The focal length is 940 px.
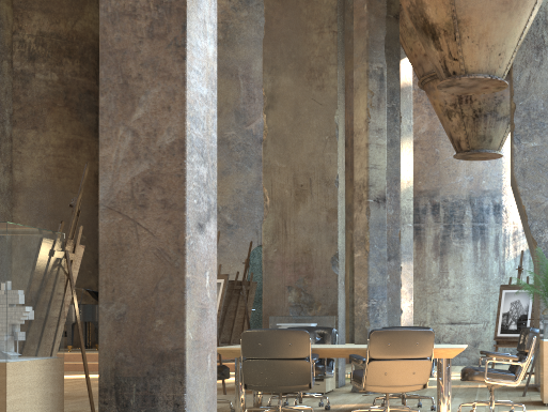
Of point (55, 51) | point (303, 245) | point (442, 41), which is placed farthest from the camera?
point (55, 51)

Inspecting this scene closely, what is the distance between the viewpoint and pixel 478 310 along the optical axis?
19.1m

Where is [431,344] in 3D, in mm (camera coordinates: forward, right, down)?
(8215, 1395, 1223)

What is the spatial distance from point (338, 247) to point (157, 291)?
700cm

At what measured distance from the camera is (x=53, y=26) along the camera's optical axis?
74.3 ft

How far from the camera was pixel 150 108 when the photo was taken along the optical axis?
660 cm

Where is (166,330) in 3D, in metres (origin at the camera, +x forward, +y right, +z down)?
(6.39, -0.72, 0.84)

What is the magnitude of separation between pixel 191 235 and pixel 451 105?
9396 millimetres

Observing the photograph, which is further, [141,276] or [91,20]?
[91,20]

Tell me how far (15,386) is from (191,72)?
2419 mm

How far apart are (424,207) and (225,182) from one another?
4.37 meters

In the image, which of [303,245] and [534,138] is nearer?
[534,138]

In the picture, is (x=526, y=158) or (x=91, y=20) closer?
(x=526, y=158)

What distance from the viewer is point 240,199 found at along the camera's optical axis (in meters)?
20.7

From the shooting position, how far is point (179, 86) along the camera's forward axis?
259 inches

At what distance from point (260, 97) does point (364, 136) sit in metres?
8.96

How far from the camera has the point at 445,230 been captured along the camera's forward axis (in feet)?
63.3

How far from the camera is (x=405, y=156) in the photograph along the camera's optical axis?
56.0 feet

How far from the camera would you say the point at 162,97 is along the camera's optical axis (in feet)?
21.6

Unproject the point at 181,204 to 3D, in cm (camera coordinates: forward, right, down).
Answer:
(647, -62, 0)

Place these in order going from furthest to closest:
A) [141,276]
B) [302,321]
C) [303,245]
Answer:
[302,321] > [303,245] > [141,276]

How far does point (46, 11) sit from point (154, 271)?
1738 cm

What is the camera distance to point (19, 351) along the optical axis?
5568 centimetres
